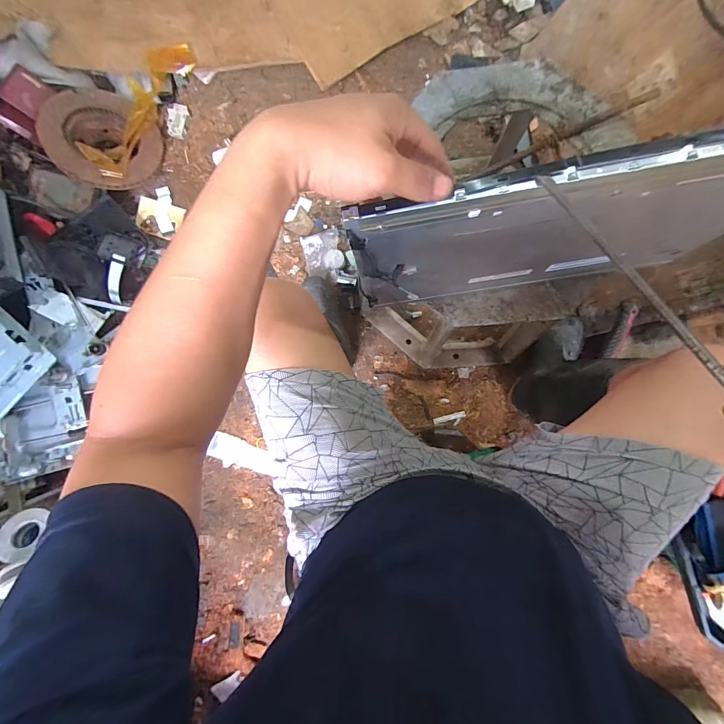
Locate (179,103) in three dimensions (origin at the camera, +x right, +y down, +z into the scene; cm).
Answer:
(-48.3, -68.6, 94.0)

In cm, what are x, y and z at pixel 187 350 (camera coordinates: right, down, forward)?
(-10.7, -0.7, 21.6)

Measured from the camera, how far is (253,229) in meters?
0.216

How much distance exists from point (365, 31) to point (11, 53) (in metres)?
0.834

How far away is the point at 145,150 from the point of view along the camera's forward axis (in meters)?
0.889

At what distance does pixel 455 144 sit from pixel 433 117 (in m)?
0.449

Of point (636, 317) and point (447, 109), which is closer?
point (447, 109)

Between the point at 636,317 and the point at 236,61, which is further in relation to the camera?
the point at 236,61

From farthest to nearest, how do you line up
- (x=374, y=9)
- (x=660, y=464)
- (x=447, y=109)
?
(x=374, y=9), (x=447, y=109), (x=660, y=464)

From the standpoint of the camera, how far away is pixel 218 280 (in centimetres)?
21.6

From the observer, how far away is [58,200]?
0.849m

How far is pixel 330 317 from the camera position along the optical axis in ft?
2.696

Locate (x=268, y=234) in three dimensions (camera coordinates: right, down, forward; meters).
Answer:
(-0.060, -0.081, 0.226)

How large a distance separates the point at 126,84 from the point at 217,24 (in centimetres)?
28.7

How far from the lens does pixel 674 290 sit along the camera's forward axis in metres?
0.676

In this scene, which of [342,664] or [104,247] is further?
[104,247]

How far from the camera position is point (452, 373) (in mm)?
884

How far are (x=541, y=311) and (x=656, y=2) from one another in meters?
0.635

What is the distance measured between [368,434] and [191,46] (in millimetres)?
1118

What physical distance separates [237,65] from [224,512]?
3.784 ft

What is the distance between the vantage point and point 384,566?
260mm

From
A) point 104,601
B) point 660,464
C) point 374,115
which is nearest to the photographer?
point 104,601

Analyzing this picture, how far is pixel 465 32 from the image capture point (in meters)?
0.936
